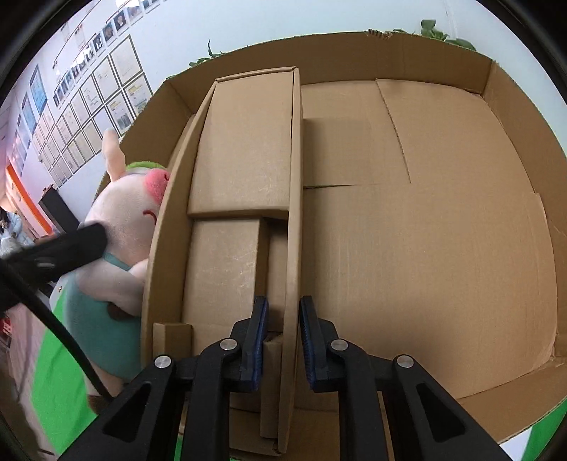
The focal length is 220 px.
The Euclidean distance from the large shallow cardboard box at pixel (443, 248) to point (445, 305) measures 5 cm.
In camera coordinates, the small open cardboard box at pixel (244, 198) has a depth of 14 cm.
The photo places the large shallow cardboard box at pixel (443, 248) at a depth of 14 cm.
Of point (426, 122) and point (445, 305), the one sitting further away is point (426, 122).
The distance between the lens and point (436, 96) is 18 cm.
